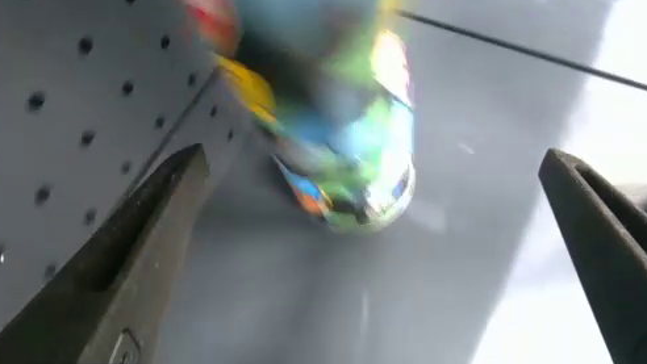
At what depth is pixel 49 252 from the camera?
17.1cm

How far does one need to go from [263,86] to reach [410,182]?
4.91 inches

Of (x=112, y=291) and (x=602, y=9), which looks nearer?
(x=112, y=291)

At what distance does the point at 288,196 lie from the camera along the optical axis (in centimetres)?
24.1

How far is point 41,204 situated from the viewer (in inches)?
6.34

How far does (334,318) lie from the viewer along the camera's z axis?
0.689 feet

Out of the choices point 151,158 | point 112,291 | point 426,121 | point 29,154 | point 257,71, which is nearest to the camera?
point 112,291

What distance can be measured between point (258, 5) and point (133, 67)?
101 mm

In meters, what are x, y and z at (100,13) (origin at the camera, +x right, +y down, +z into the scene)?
(-0.078, -0.059, 0.155)

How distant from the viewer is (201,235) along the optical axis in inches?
9.34

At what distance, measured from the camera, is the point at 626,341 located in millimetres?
85

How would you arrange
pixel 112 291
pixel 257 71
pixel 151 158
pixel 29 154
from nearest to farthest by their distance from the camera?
pixel 112 291
pixel 257 71
pixel 29 154
pixel 151 158

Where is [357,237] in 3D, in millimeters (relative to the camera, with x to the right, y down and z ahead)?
(17, 29, 227)

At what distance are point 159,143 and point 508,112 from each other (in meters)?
0.19

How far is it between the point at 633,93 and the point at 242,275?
0.797 feet

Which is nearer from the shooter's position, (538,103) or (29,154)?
(29,154)

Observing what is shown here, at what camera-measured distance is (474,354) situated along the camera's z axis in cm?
19.5

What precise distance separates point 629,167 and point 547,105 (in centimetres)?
5.4

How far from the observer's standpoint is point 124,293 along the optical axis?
0.08 m

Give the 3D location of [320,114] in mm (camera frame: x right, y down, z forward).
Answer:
(-1, -20, 130)

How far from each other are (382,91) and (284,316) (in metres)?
0.13

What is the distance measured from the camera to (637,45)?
26.2 centimetres

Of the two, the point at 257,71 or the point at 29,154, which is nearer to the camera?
the point at 257,71
